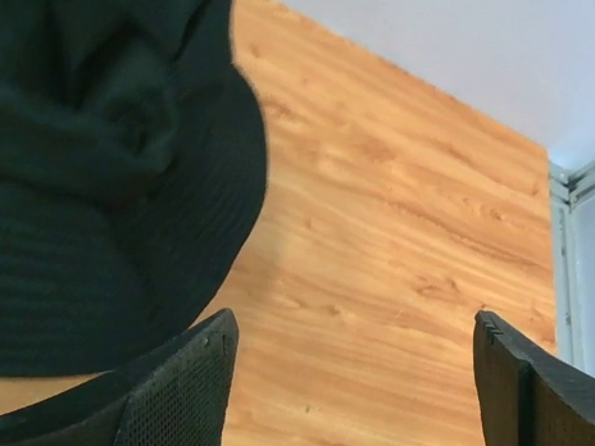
In the image, should the black hat at (53, 148) move up or down to reach the brim at (8, 282)?
[A] down
[B] up
[A]
Horizontally in the frame, is the hand to the right or left of the black hat at (53, 148)?
[A] right
[B] left
[A]
What's the sideways direction that gets the gripper clear of the brim at (8, 282)?
[A] right
[B] left
[A]
Does a 4 cm forward stroke of the gripper leave the fingertips short of the black hat at (53, 148)?
[A] No
[B] Yes
[B]
